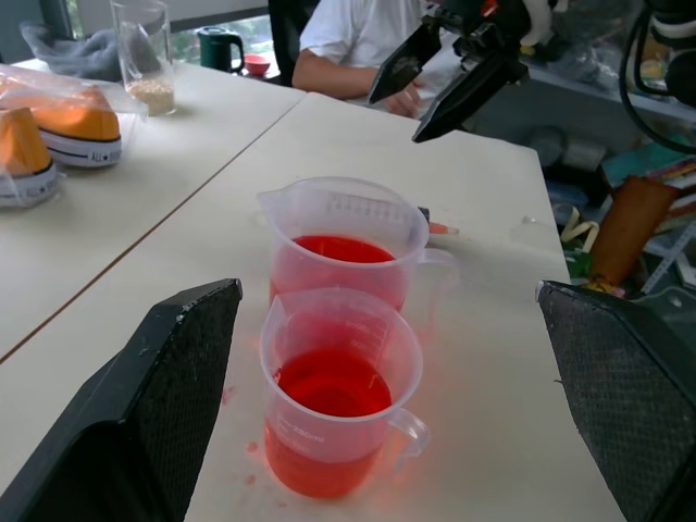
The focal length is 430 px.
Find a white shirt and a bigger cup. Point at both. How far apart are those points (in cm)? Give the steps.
White shirt: pixel (356, 33), depth: about 90.7 cm
Bigger cup: pixel (320, 454), depth: about 19.6 cm
Offset across the image: about 58.1 cm
Depth offset = 90.7 - 19.6 = 71.1 cm
Straight-line distance = sqrt(offset across the image^2 + depth offset^2) = sqrt(58.1^2 + 71.1^2) = 91.8 cm
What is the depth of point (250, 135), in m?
0.551
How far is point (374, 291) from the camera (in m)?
0.241
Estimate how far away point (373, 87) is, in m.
0.322
